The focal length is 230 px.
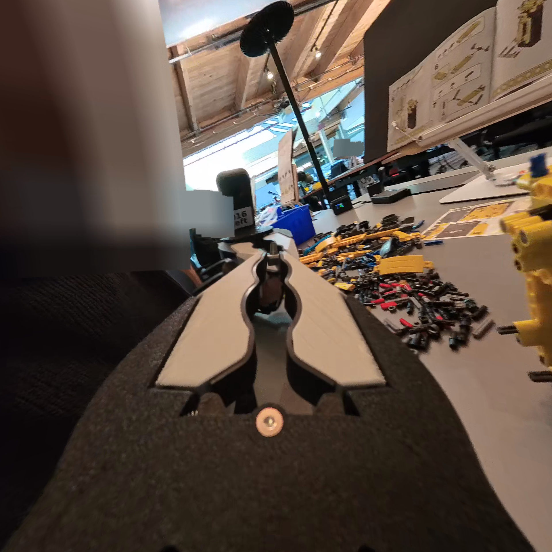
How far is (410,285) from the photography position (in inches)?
10.92

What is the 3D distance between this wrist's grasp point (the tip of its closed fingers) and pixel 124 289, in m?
0.20

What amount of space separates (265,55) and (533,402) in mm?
6101

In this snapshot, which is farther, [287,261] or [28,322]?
[28,322]

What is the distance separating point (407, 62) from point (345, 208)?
0.48 meters

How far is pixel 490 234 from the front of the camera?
304mm

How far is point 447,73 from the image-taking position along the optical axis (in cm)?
38.1

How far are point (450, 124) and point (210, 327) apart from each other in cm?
50.2

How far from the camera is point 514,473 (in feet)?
0.37

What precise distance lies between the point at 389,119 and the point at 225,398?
0.63 metres

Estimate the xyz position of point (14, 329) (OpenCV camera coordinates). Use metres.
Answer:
(-0.189, 0.039, 0.168)

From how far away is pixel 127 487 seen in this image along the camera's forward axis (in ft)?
0.14

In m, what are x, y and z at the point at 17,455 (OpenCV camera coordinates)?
(-0.165, 0.114, 0.147)

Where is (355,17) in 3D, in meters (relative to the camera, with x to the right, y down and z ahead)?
(1.512, -4.930, 4.420)

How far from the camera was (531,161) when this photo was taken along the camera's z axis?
0.10m

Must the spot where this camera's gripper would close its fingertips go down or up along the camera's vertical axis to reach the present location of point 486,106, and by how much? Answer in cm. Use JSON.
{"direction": "up", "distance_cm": 22.9}

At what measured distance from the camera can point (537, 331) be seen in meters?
0.12

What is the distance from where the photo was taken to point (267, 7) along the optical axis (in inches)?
56.79

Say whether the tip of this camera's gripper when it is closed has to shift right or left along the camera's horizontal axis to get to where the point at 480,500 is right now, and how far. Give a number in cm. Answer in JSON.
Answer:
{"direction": "right", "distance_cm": 3.9}

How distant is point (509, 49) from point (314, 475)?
1.721ft

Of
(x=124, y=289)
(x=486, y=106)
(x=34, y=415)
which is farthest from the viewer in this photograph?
(x=486, y=106)

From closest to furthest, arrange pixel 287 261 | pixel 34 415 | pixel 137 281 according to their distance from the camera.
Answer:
pixel 287 261 → pixel 34 415 → pixel 137 281

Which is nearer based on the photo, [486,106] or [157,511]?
[157,511]

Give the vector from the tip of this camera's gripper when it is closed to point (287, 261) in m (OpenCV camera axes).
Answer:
(0.006, 0.007, -0.030)

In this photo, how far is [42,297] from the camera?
18.6 centimetres

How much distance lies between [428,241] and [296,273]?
0.33 meters
